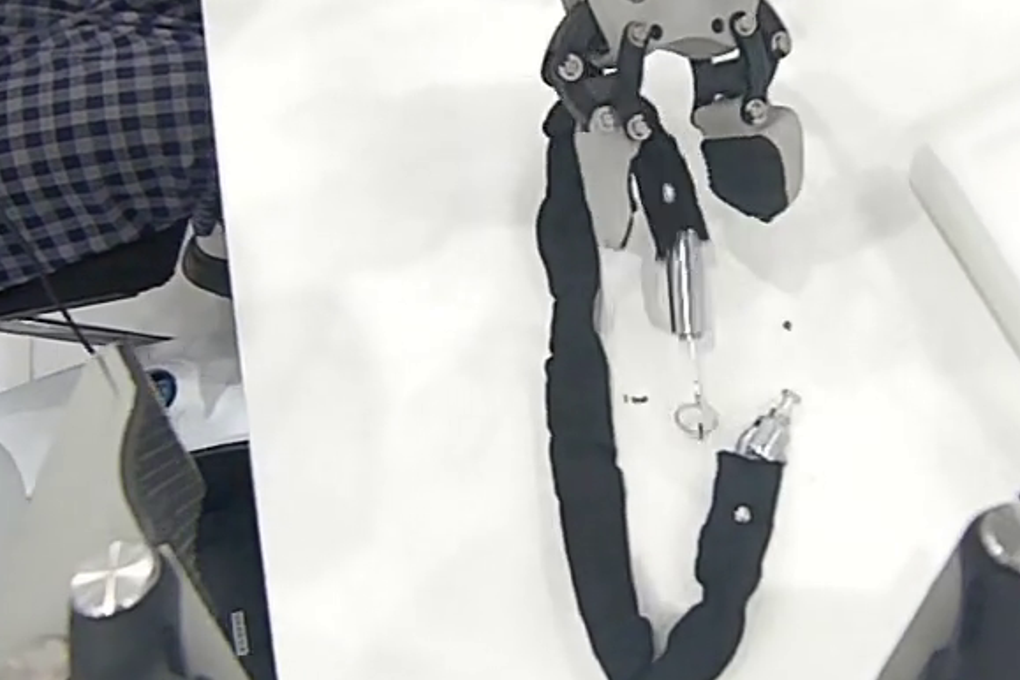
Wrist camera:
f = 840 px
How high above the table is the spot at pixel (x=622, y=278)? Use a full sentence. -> Relative to the table, the height of the spot at pixel (x=622, y=278) is 0.00 metres.
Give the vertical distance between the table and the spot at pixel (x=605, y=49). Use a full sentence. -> Relative to the table, the height of the spot at pixel (x=605, y=49) is 0.16 metres.
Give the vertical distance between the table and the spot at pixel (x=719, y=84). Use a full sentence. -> The spot at pixel (x=719, y=84) is 0.13 metres above the table.
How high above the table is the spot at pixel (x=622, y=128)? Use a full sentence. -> Measured up from the table, the spot at pixel (x=622, y=128) is at 0.14 metres.
